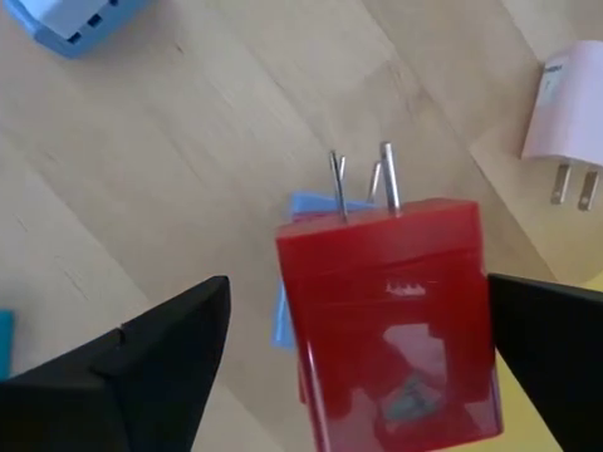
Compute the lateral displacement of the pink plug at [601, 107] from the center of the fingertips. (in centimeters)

The sideways correction needed to align the end effector with the pink plug at [601, 107] is 9 cm right.

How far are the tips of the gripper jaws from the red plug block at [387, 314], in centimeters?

Measured from the fingertips, the red plug block at [387, 314] is 2 cm away.

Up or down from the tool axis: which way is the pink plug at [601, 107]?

In gripper coordinates, the vertical direction toward the pink plug at [601, 107] is up.

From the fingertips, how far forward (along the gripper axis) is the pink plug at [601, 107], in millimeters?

The along-axis distance from the fingertips to the pink plug at [601, 107] works out to 57 mm.

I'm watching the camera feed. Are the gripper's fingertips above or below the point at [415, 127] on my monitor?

The gripper's fingertips appear below the point at [415, 127] in the 2D image.

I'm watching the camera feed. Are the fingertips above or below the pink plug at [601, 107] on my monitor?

The fingertips appear below the pink plug at [601, 107] in the image.

